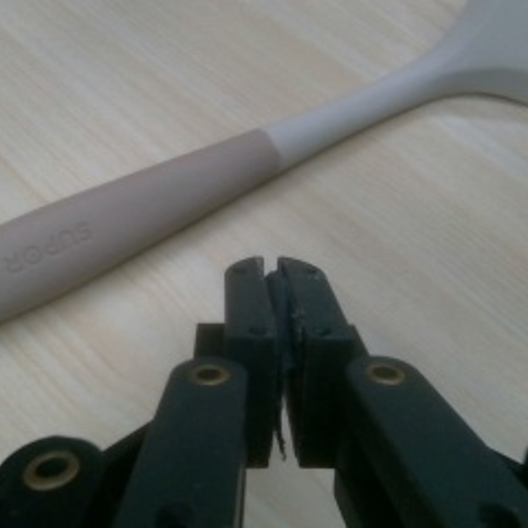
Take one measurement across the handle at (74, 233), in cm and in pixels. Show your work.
Actual size ≈ 2.2 cm
Edge pixels: (59, 203), (94, 274)
Size in pixels = √((94 - 59)² + (274 - 203)²) = 79 px
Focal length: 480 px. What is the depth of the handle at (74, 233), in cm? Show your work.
Distance from the camera = focal length × actual size / size in pixels = 480 × 2.2 / 79 = 13.4 cm
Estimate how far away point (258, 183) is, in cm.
16.0
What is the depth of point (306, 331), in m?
0.075
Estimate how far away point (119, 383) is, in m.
0.132
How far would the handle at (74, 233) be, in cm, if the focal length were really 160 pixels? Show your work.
Distance from the camera = focal length × actual size / size in pixels = 160 × 2.2 / 79 = 4.5 cm
